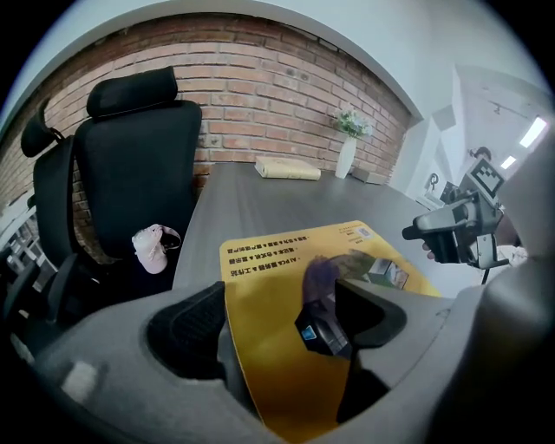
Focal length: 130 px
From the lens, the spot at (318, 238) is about 20 cm away.
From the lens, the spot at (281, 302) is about 11 cm away.
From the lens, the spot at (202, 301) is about 7 cm away.
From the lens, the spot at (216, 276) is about 13 cm away.
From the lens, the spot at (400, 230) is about 28 cm away.
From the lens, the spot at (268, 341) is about 8 cm away.
